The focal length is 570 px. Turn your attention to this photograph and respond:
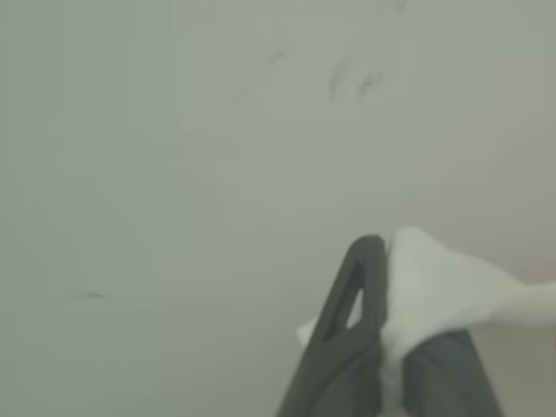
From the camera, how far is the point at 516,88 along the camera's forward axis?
0.696ft

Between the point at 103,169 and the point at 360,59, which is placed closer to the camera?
the point at 360,59

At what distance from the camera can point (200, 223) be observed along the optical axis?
0.821 feet

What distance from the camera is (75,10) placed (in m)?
0.227

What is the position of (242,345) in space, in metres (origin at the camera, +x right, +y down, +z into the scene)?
(-0.016, 0.063, 0.269)

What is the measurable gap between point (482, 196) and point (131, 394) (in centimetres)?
18.7

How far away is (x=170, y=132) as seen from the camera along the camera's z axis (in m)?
0.238

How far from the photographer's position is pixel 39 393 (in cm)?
29.1

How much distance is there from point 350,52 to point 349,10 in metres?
0.015

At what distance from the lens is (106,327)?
0.273 meters

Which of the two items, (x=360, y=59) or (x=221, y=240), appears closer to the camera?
(x=360, y=59)

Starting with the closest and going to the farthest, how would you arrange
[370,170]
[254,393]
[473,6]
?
[473,6] → [370,170] → [254,393]

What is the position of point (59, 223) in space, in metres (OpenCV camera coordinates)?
(-0.088, 0.006, 0.258)

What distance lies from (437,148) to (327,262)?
0.069 m

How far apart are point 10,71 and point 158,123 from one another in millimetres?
56

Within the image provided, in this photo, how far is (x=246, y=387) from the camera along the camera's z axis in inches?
10.89

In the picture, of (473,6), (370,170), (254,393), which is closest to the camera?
(473,6)

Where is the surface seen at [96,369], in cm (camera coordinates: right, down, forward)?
(-8.1, 7.4, 28.2)

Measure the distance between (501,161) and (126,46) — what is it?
0.500 feet

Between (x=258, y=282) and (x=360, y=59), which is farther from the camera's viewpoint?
(x=258, y=282)

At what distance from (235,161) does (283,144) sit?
0.068 ft

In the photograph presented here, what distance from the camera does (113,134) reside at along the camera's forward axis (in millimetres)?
242

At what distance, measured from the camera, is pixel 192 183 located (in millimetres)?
245
